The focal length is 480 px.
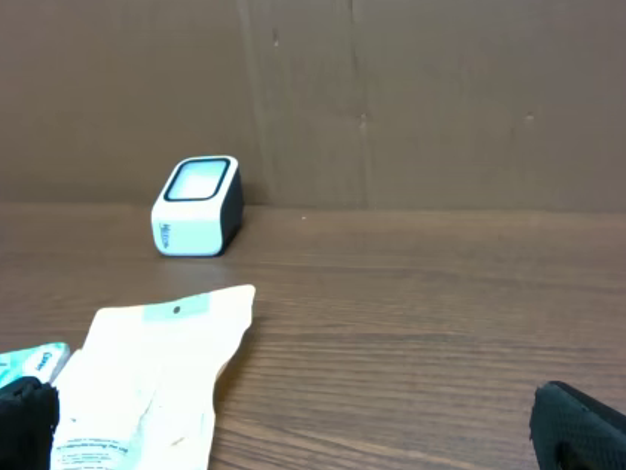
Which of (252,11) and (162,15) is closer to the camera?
(252,11)

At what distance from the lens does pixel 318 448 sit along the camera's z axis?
31.2 centimetres

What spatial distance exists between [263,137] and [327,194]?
118mm

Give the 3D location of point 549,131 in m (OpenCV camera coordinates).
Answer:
(0.265, -0.116, 0.543)

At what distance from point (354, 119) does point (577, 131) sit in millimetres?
254

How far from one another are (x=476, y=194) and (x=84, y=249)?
1.700 ft

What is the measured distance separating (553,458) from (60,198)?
949mm

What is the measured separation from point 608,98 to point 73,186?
81.8cm

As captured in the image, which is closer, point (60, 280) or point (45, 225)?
point (60, 280)

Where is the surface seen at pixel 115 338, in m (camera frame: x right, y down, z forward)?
(-0.172, 0.090, 0.416)

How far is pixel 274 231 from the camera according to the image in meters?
0.620

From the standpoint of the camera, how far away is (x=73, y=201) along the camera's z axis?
34.20 inches

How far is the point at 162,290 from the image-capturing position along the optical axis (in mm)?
518

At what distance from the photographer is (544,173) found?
0.564 metres

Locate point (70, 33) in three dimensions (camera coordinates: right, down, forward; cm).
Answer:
(-36.3, -30.1, 70.4)

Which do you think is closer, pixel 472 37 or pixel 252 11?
pixel 472 37

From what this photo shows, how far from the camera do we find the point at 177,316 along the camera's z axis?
427 millimetres

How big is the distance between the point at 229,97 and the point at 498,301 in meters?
0.435

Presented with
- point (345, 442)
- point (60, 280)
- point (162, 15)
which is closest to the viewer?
point (345, 442)

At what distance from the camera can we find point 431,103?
571 millimetres

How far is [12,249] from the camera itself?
67.4cm

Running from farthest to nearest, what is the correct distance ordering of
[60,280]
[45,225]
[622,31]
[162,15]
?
[45,225] → [162,15] → [60,280] → [622,31]

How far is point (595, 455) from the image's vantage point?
0.252 ft
